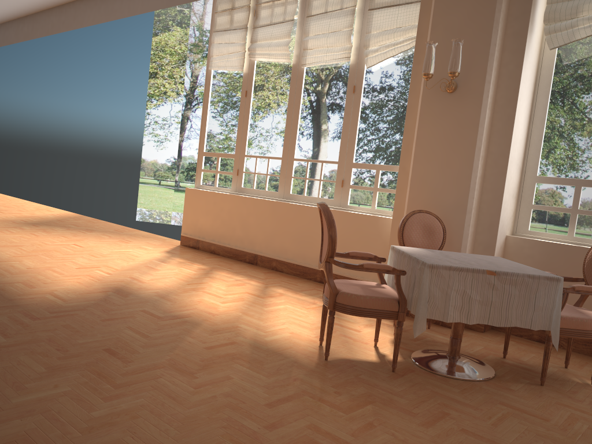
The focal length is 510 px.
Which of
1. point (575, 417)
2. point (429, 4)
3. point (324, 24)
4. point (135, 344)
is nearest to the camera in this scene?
point (575, 417)

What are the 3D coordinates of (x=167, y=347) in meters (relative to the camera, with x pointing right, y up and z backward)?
(-0.74, -0.69, -2.95)

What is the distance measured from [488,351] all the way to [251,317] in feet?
5.63

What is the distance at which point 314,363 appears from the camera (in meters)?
2.97

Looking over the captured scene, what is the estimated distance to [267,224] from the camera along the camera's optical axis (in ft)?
19.7

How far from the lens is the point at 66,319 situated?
3256 mm

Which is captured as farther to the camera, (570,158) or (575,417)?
(570,158)

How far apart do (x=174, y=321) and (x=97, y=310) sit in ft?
1.81

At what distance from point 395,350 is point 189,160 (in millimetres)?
10661

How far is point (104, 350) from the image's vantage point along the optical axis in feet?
9.19

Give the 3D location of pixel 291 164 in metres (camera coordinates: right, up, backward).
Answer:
(-0.06, 0.74, -5.99)

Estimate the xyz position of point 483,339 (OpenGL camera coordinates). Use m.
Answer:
(1.44, -0.86, -3.94)

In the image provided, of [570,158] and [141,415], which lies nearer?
[141,415]

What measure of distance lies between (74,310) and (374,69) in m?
3.66

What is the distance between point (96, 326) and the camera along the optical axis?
319cm

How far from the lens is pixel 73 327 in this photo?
3116mm

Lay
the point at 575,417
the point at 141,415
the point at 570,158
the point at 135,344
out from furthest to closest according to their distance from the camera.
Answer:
the point at 570,158
the point at 135,344
the point at 575,417
the point at 141,415

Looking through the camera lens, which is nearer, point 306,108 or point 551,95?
point 551,95

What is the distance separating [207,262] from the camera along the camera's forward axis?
5980mm

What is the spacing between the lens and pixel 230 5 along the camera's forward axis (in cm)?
664

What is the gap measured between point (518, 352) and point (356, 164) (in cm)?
249

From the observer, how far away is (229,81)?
6729mm

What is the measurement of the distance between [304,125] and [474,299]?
11.7 ft
